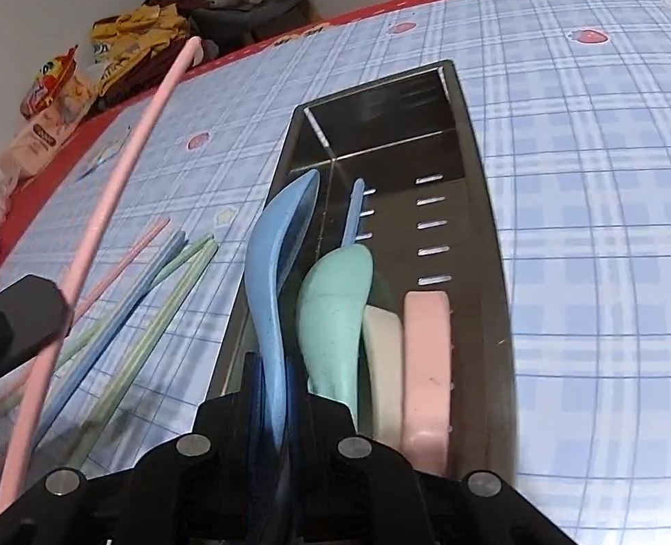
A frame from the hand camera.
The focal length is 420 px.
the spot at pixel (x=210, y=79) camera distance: 48.6 cm.
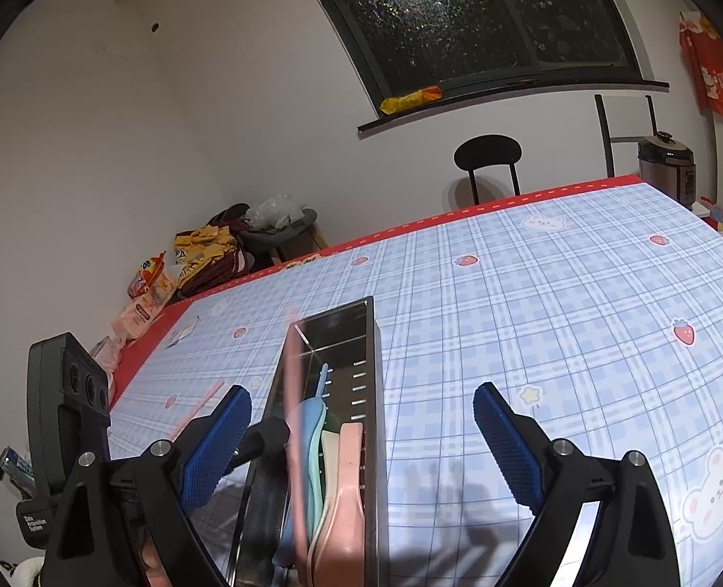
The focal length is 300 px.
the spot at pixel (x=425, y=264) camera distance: 38.8 cm.
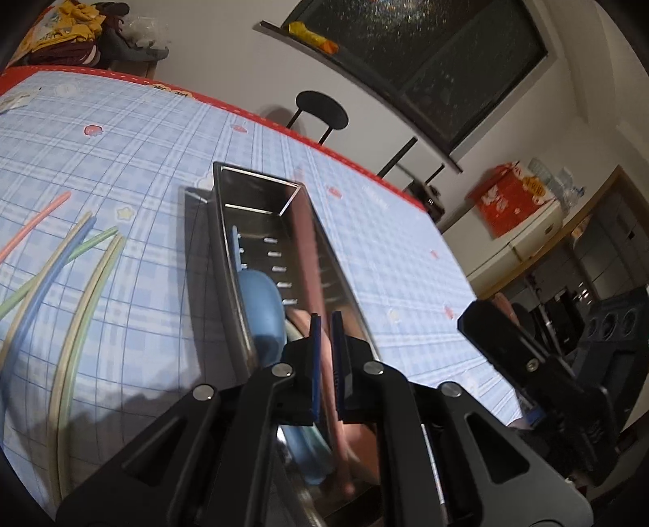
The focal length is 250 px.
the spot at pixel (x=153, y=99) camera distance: 24.7 cm.
